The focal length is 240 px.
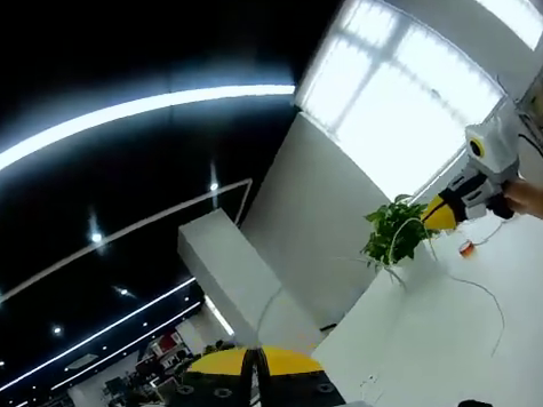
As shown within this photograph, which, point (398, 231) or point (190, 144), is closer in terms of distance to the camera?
point (398, 231)

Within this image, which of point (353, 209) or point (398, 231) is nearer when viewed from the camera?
point (398, 231)

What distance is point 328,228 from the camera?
3019mm

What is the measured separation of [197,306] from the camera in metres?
4.73

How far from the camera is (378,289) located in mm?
1207

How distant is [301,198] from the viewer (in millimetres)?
3188

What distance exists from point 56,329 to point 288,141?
4.92 metres

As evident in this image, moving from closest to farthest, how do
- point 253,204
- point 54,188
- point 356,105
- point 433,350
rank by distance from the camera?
1. point 433,350
2. point 54,188
3. point 356,105
4. point 253,204

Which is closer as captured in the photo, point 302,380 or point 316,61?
point 302,380

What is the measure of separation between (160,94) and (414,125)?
7.220 ft

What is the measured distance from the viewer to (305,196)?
3.13 meters

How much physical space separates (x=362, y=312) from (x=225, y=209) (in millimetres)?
3096

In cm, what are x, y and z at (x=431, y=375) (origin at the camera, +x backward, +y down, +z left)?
(-32.1, 33.0, -34.5)

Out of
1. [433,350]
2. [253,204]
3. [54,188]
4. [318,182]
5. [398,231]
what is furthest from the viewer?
[253,204]

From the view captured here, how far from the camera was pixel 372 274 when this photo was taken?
273.7 cm

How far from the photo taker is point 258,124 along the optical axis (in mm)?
2864

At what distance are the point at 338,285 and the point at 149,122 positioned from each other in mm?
3047

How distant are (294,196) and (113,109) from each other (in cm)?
246.6

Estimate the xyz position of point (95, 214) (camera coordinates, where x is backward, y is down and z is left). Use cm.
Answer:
(-213.1, 5.6, 189.9)

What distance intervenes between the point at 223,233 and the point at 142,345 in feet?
12.56

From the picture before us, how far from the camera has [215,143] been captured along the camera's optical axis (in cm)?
268.0

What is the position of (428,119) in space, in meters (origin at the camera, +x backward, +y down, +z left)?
(-1.869, -0.849, -1.497)

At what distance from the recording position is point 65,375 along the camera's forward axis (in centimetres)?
311.8
